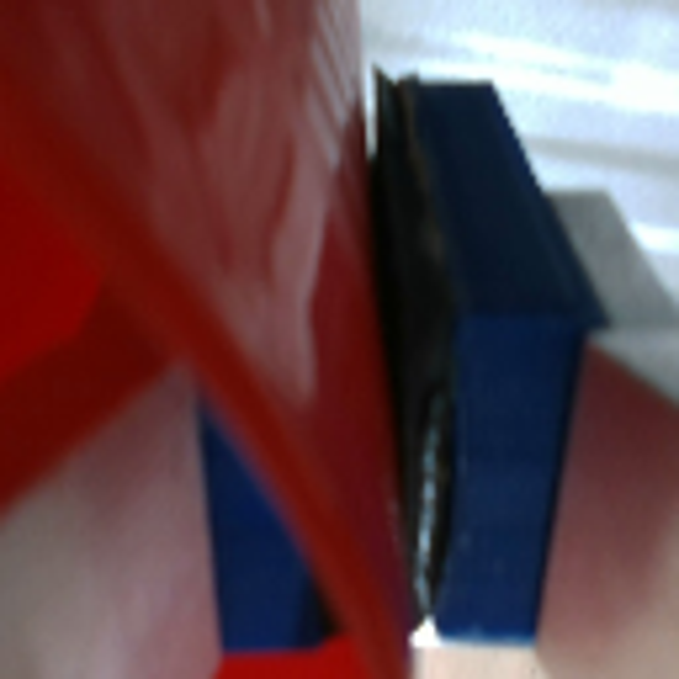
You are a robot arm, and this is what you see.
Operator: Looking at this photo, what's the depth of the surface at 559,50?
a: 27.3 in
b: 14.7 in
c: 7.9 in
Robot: c: 7.9 in
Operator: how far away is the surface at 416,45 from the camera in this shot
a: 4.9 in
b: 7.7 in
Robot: b: 7.7 in
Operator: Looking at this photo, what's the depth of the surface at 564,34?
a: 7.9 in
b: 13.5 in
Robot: a: 7.9 in
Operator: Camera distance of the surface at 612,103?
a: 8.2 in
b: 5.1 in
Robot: a: 8.2 in
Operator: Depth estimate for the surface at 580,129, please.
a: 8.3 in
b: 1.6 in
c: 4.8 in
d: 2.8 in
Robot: a: 8.3 in
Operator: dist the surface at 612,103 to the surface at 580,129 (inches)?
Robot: 0.4 in
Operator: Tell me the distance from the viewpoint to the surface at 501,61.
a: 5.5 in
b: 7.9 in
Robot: b: 7.9 in
